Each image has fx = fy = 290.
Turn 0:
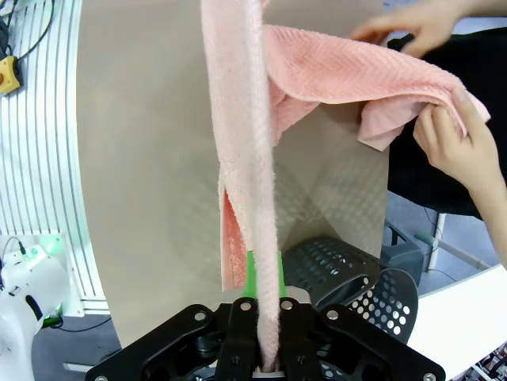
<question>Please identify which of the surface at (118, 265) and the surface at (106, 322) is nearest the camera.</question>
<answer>I'd say the surface at (118, 265).</answer>
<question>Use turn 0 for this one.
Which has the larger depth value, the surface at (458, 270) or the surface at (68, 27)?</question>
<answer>The surface at (458, 270) sits farther back.</answer>
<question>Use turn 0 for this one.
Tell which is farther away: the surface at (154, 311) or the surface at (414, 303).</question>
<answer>The surface at (154, 311) is deeper.</answer>
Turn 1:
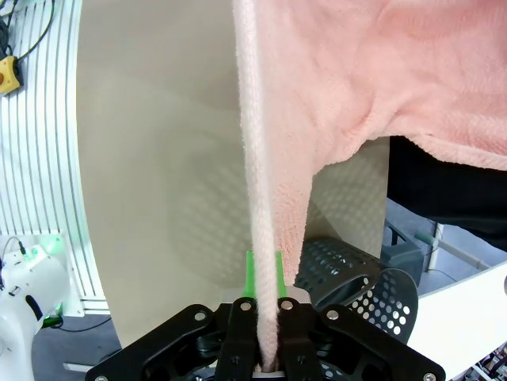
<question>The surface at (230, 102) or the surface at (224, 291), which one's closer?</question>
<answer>The surface at (230, 102) is nearer the lens.</answer>
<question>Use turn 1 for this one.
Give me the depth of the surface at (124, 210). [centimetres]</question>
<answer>47.4 cm, roughly.</answer>
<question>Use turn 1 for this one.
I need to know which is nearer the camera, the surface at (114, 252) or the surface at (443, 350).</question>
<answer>The surface at (114, 252) is closest.</answer>
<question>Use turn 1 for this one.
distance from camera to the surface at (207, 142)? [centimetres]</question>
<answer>Close to 47.7 cm.</answer>
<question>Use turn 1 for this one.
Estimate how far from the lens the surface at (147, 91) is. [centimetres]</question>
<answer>Around 43.7 cm.</answer>
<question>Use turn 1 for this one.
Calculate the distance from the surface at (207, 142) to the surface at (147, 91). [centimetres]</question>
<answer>Straight line: 13.7 cm.</answer>
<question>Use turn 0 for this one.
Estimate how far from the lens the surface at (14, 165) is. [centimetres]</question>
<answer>That's 52.8 cm.</answer>
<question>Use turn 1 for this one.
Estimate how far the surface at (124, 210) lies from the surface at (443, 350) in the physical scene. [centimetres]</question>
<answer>Around 113.5 cm.</answer>
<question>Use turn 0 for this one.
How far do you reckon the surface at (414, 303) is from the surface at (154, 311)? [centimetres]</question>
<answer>Roughly 50.0 cm in a straight line.</answer>
